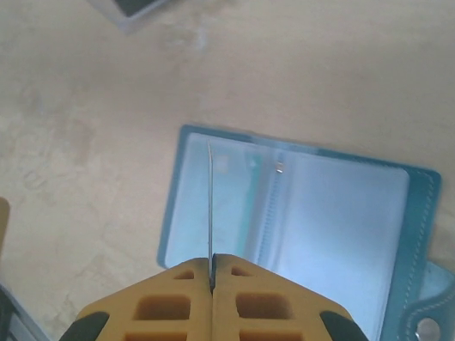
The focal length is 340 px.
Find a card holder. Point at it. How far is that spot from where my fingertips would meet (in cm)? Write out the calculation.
Where the fingertips would meet: at (215, 272), depth ≈ 9.4 cm
Card holder: at (337, 222), depth ≈ 17.4 cm
Ahead = object depth - fingertip depth = 17.4 - 9.4 = 8.0 cm
Right of the fingertips ≈ 6.4 cm
Down from the fingertips ≈ 0.3 cm
Distance = √(ahead² + right² + down²) = √(8.0² + 6.4² + 0.3²) = 10.2 cm
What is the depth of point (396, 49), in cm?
16.8
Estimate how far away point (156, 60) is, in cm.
26.9
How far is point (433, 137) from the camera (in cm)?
15.7
